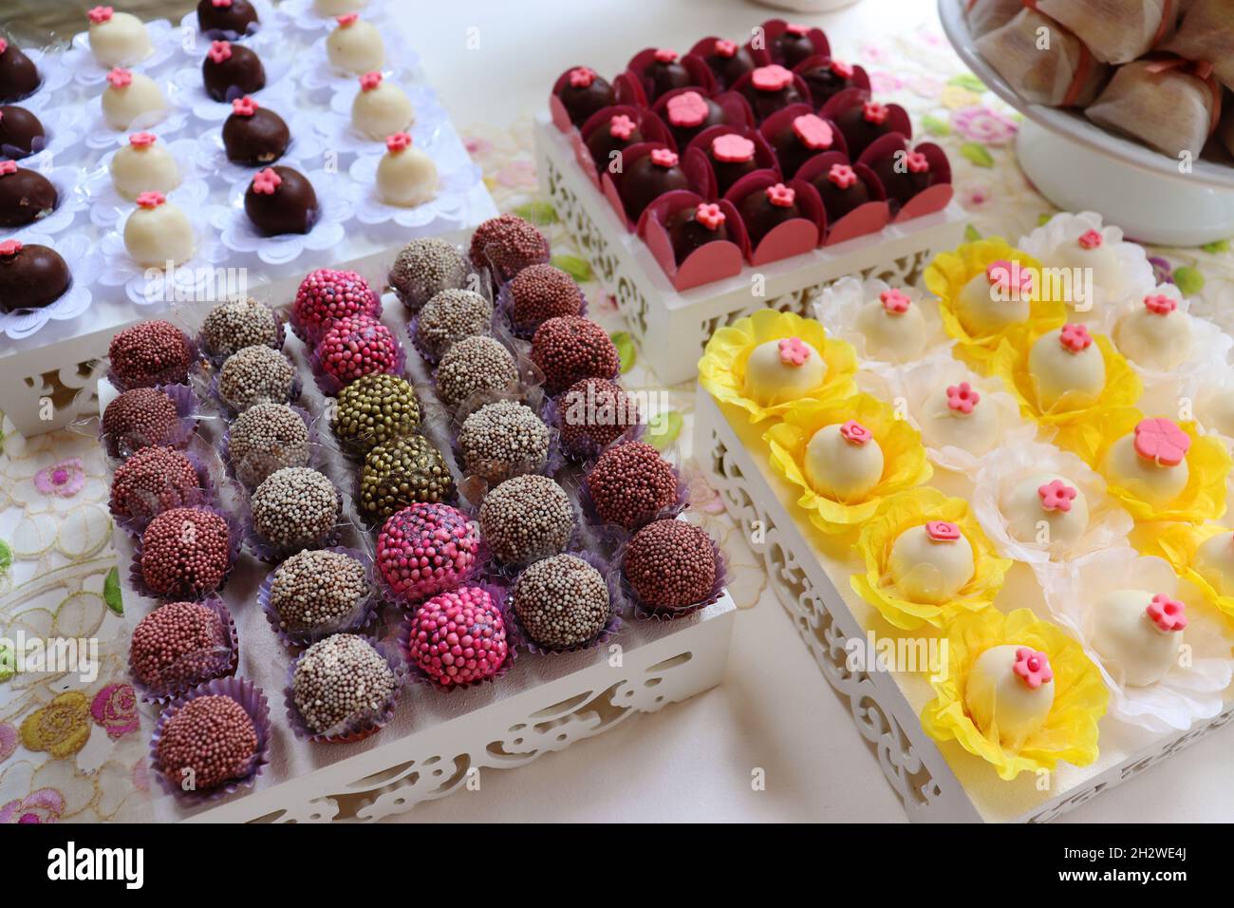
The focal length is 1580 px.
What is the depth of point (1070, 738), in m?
0.500
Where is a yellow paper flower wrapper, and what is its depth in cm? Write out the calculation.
Location: (1062, 713)
Opposite edges: (949, 661), (1094, 730)
Apparent size = √((1094 − 949)² + (730 − 661)²) = 161 px
True size ≈ 5.2 cm
Distance from the camera = focal length × true size ÷ apparent size = 1580 × 5.2 ÷ 161 = 51.0 cm
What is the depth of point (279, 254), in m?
0.669
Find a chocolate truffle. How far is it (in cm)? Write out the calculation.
Location: (341, 683)
Opposite edges: (296, 709), (385, 658)
Apparent size = √((385 − 296)² + (709 − 658)²) = 103 px
True size ≈ 3.2 cm
Distance from the camera = focal length × true size ÷ apparent size = 1580 × 3.2 ÷ 103 = 49.1 cm
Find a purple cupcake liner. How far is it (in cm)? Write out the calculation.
Location: (259, 726)
Opposite edges: (173, 796), (258, 687)
Apparent size = √((258 − 173)² + (796 − 687)²) = 138 px
True size ≈ 4.4 cm
Distance from the camera = focal length × true size ÷ apparent size = 1580 × 4.4 ÷ 138 = 50.4 cm
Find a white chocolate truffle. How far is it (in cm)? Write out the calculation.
Location: (1010, 693)
Opposite edges: (1007, 644), (1012, 747)
Apparent size = √((1012 − 1007)² + (747 − 644)²) = 103 px
True size ≈ 3.3 cm
Distance from the camera = focal length × true size ÷ apparent size = 1580 × 3.3 ÷ 103 = 50.6 cm
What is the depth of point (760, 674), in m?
0.586
